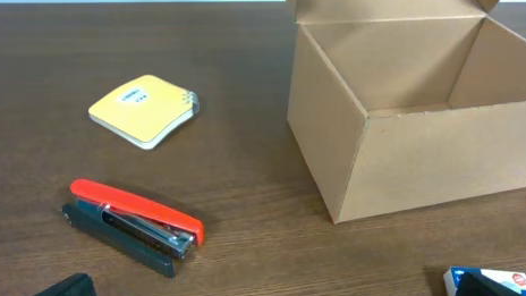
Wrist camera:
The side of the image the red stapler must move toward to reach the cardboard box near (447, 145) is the right.
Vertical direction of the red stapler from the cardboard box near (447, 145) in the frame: down
